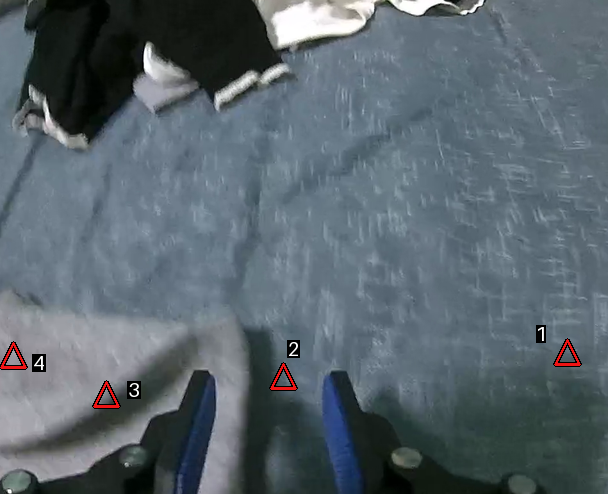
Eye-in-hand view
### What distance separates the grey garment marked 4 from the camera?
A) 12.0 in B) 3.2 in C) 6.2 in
C

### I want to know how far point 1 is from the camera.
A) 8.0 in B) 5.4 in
B

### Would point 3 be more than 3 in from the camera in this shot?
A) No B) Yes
B

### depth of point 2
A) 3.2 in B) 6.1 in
B

